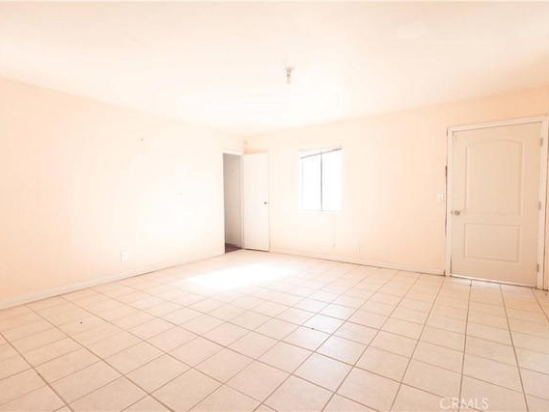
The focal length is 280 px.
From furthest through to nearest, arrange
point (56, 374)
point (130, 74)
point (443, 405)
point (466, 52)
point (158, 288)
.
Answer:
point (158, 288) > point (130, 74) > point (466, 52) > point (56, 374) > point (443, 405)

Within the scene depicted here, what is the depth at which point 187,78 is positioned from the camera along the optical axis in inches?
121

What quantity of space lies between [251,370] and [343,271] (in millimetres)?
2687

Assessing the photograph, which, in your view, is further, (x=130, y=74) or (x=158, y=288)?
(x=158, y=288)

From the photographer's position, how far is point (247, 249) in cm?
617

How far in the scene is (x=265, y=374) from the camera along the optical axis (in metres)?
1.91

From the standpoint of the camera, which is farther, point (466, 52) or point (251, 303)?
point (251, 303)

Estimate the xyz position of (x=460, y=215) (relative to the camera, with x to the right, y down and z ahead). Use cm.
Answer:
(262, 14, 382)

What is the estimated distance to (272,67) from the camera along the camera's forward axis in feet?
9.09

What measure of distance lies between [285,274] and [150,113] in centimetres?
325

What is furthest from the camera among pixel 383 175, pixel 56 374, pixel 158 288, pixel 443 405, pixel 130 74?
pixel 383 175

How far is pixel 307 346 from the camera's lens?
2247 mm

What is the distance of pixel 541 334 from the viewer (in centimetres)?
232

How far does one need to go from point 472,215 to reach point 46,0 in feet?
15.9

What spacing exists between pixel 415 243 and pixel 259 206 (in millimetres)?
3098

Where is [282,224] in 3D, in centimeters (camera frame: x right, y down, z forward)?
(17, 38, 569)

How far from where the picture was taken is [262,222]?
5.92m

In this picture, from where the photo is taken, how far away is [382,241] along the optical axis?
14.7 feet

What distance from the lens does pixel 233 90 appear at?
11.2 ft

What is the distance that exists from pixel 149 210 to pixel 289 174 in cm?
262

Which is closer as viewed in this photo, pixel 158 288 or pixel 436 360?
pixel 436 360

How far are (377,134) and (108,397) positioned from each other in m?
4.48

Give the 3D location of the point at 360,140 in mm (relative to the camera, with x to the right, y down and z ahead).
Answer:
(1452, -1104, 4637)
